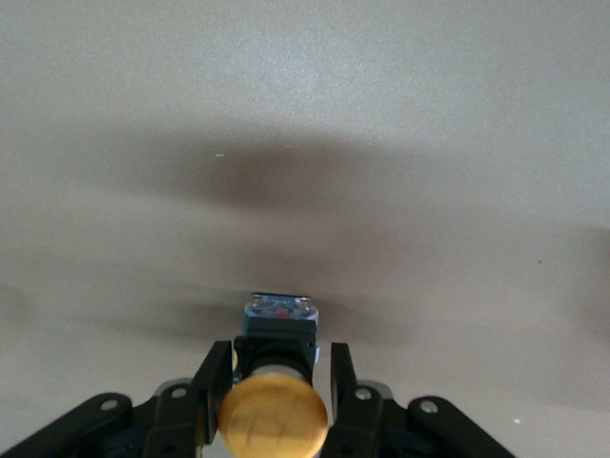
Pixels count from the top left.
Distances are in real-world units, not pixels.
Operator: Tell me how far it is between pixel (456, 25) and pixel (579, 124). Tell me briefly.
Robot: Close to 7.8 centimetres.
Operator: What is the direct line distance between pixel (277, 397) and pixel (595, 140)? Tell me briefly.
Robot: Looks like 18.9 centimetres.
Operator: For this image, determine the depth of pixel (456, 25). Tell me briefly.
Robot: Around 16.3 centimetres.
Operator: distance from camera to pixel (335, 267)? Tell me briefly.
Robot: About 19.4 centimetres.
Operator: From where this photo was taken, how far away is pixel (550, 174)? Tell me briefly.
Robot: Somewhere near 18.3 centimetres.
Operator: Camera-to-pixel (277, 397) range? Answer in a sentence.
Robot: The depth is 12.2 centimetres.
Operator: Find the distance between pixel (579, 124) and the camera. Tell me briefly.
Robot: 17.6 centimetres or so.
